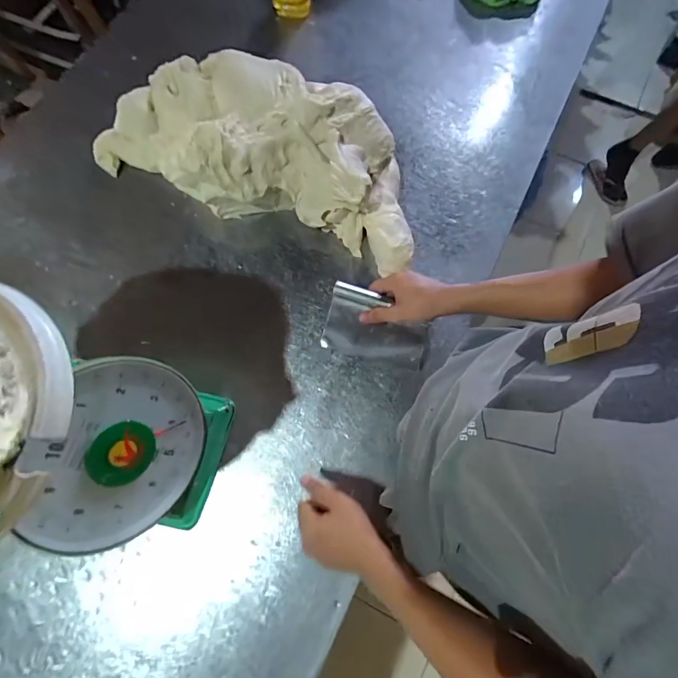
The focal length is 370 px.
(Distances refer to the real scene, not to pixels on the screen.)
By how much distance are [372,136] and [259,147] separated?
174 millimetres

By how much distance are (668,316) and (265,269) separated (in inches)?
20.88

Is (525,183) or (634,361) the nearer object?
(634,361)

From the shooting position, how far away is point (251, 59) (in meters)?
0.608

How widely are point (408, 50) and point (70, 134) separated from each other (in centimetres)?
67.3

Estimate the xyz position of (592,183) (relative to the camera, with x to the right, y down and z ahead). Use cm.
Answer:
(117.0, -71.3, 164.4)

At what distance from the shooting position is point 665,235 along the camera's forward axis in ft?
1.095

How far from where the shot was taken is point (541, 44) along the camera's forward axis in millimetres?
774

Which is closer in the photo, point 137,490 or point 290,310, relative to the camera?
point 137,490

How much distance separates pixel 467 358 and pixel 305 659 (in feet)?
1.353

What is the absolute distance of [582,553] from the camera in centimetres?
15.8

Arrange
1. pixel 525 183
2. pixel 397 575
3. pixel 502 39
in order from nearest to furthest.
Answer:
pixel 397 575 < pixel 525 183 < pixel 502 39

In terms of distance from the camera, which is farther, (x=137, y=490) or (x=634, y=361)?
(x=137, y=490)

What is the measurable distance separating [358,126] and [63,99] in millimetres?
596

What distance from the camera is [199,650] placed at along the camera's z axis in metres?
0.457

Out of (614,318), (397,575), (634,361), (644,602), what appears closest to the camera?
(644,602)

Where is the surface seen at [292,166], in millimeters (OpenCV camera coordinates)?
(-70, -266, 586)

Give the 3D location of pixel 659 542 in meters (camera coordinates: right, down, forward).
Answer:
(0.118, 0.075, 0.127)

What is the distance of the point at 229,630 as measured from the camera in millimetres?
463

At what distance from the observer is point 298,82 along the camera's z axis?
589 mm

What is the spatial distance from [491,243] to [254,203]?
0.400 meters

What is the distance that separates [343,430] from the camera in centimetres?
53.1

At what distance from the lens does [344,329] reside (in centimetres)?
54.9
